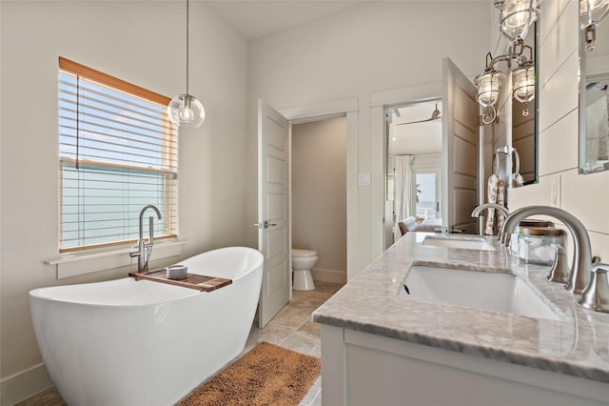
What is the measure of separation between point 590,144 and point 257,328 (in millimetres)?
2467

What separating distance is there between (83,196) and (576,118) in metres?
2.59

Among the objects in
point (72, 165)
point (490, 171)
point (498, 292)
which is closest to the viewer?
point (498, 292)

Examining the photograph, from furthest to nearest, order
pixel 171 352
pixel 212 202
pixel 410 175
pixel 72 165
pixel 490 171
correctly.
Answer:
pixel 410 175, pixel 212 202, pixel 490 171, pixel 72 165, pixel 171 352

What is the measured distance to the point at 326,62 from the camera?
2.95 metres

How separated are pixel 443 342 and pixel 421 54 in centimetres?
272

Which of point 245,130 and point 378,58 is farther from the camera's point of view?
point 245,130

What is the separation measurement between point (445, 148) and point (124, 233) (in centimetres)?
243

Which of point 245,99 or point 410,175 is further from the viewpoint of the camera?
point 410,175

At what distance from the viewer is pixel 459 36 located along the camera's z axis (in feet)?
7.87

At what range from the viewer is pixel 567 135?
1.01 m

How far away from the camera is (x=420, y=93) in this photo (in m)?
2.51

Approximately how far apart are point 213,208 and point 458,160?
2245mm

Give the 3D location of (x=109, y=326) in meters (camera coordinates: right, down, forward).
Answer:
(-0.87, 0.55, 1.25)

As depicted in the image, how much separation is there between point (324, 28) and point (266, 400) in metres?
3.27

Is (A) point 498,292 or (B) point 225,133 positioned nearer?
(A) point 498,292

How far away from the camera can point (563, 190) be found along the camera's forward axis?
102cm

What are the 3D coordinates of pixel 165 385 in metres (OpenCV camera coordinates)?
(-0.71, 0.93, 1.43)

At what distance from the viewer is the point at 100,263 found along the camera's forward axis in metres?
1.91

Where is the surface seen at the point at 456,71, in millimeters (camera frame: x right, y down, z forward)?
(1129, -980, 2096)

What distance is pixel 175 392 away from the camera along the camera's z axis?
4.95 ft

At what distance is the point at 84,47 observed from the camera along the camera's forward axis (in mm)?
1854

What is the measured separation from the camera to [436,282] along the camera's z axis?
1.02 metres
